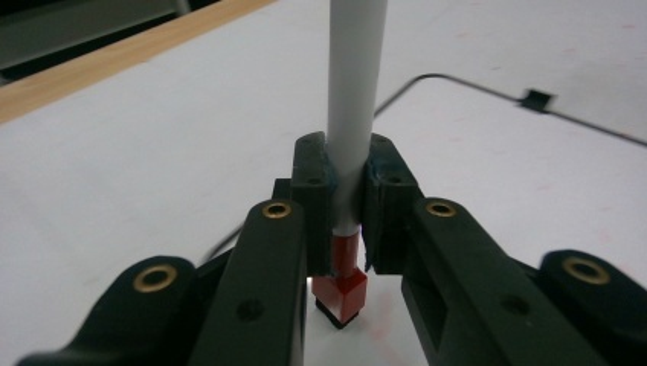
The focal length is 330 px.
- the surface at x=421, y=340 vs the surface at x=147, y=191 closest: The surface at x=421, y=340.
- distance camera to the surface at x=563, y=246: 5.4 inches.
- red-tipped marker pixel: x=353, y=115
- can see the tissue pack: No.
